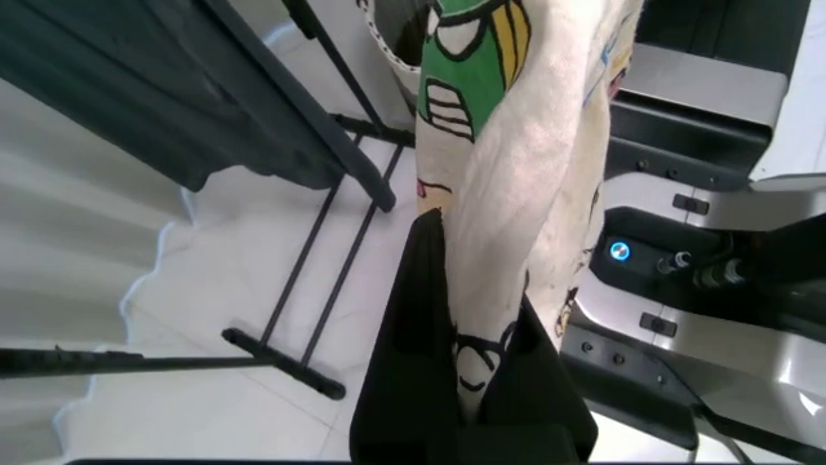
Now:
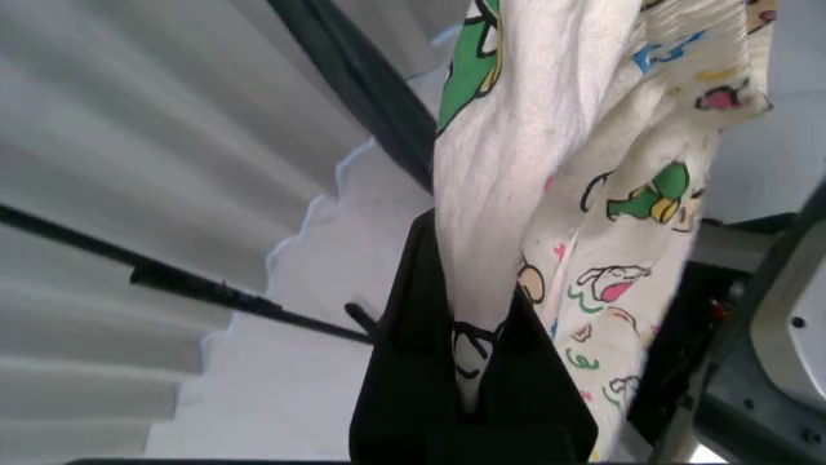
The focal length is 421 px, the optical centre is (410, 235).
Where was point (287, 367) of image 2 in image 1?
[170, 415]
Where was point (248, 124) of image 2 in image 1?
[59, 160]
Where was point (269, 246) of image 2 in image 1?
[119, 290]
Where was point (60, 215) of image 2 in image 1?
out of view
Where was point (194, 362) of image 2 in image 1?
[49, 444]
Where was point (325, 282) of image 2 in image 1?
[196, 314]
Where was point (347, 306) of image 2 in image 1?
[224, 333]
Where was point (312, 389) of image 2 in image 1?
[204, 429]
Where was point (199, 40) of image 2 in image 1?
out of view
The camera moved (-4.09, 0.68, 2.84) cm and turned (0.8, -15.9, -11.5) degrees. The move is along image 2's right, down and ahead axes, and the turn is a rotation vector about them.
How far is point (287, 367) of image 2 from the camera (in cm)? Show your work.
Same point in image 1: (170, 415)
Lens distortion: small
Without the rotation = (170, 415) rotated by (-0.8, 15.9, 11.5) degrees = (278, 366)
Disparity in x = 278 - 287 = -9 px, too small to triangulate
Estimated depth ~ 128.6 cm
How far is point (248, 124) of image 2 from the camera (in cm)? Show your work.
Same point in image 1: (59, 160)
Lens distortion: small
Without the rotation = (59, 160) rotated by (-0.8, 15.9, 11.5) degrees = (240, 130)
Disparity in x = 240 - 248 = -8 px, too small to triangulate
Estimated depth ~ 116.9 cm
